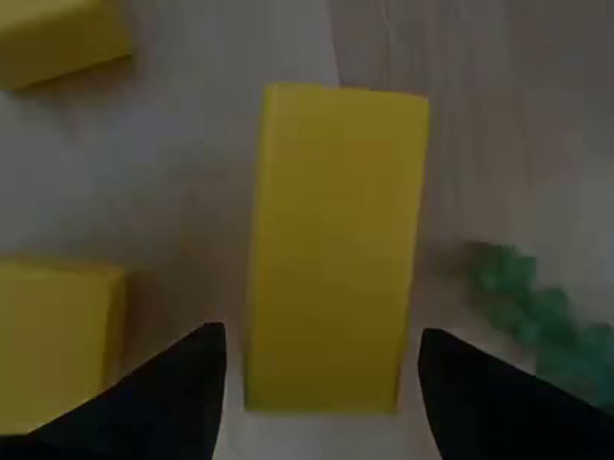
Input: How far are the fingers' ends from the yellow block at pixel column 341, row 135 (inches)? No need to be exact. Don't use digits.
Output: two inches
